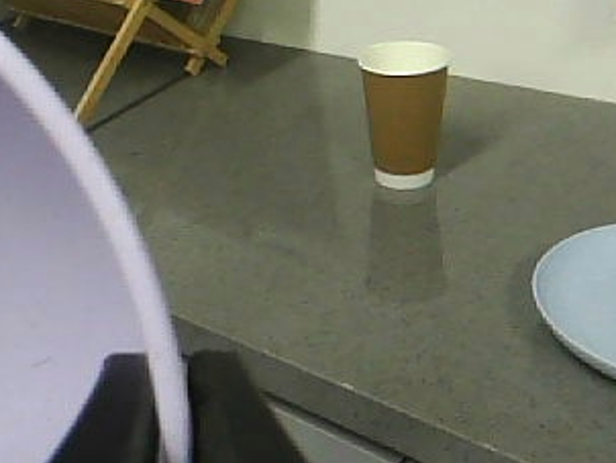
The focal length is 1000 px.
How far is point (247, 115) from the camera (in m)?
1.220
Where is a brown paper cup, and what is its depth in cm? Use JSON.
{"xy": [406, 74], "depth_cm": 93.9}
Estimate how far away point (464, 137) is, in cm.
110.2
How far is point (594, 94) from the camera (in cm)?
115.9
